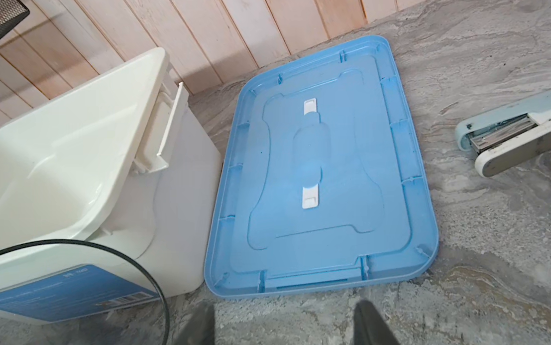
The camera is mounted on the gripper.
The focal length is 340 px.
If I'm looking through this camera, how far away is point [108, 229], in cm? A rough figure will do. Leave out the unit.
27

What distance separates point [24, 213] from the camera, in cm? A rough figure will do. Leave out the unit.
50

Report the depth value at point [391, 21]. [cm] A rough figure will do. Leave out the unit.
50

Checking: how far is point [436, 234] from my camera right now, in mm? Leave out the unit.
287

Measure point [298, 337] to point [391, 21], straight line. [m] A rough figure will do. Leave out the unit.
0.43

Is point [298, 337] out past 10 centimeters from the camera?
yes

